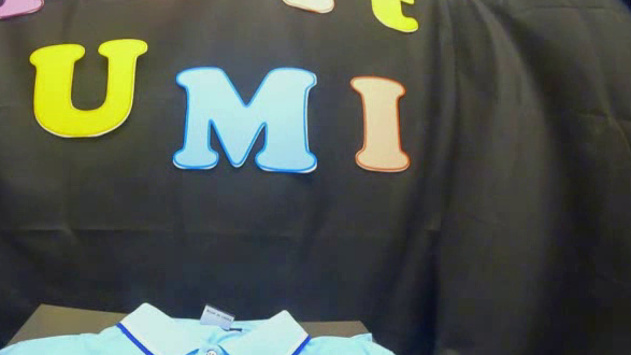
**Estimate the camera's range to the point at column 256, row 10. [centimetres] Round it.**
87

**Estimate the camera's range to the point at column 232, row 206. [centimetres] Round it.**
86

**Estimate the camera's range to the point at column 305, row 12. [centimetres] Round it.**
90

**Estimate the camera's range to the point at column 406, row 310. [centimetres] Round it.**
94

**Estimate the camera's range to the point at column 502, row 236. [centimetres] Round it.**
76

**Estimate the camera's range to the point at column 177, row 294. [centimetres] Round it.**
83

